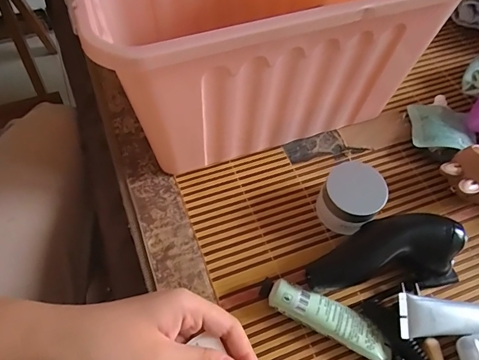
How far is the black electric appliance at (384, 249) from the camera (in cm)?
32.6
